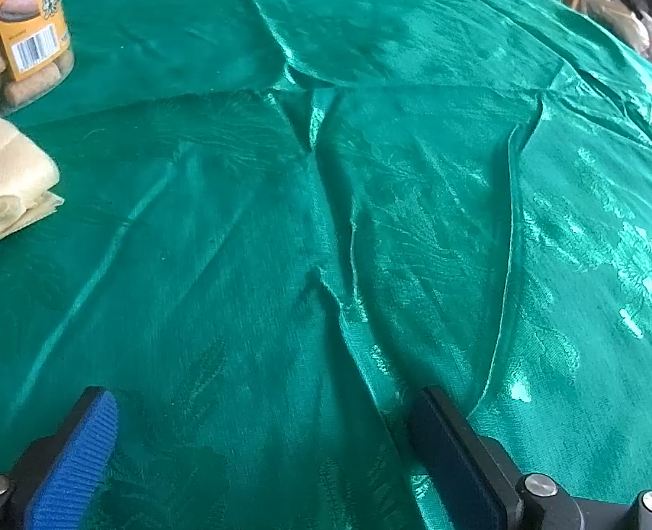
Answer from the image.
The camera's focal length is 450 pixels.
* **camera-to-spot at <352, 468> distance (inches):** 4.2
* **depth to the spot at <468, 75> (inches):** 10.1
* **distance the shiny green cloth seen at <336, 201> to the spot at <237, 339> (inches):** 2.7
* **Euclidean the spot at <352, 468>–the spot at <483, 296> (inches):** 2.9
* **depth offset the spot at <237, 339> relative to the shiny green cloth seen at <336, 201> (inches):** -1.6
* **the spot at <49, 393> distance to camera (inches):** 4.3
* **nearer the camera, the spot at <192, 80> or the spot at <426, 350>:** spot at <426, 350>
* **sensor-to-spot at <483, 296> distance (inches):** 5.8
